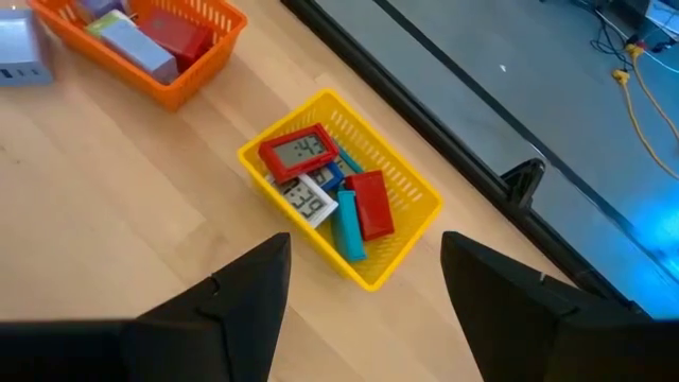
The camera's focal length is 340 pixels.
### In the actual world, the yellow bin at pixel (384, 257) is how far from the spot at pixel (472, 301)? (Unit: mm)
About 213 mm, straight-line.

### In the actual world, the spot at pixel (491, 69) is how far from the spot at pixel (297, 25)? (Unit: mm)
About 1745 mm, straight-line.

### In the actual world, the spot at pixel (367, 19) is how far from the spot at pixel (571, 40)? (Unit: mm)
About 1438 mm, straight-line.

